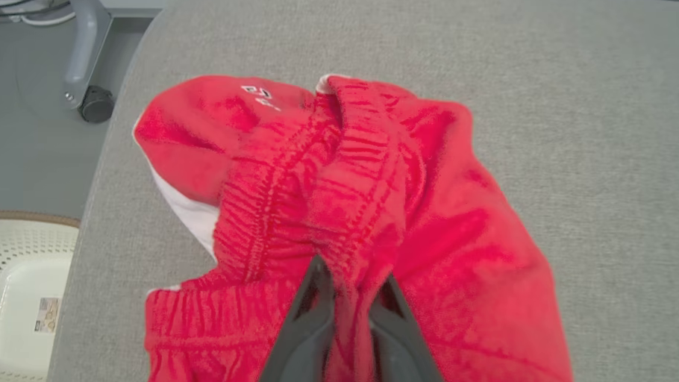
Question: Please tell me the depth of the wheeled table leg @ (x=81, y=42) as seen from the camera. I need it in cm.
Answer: The wheeled table leg @ (x=81, y=42) sits about 70.0 centimeters away.

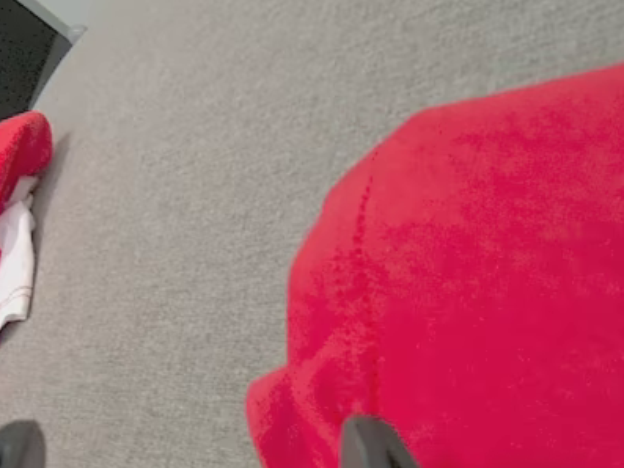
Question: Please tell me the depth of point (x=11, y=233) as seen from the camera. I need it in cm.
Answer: Point (x=11, y=233) sits about 37.9 centimeters away.

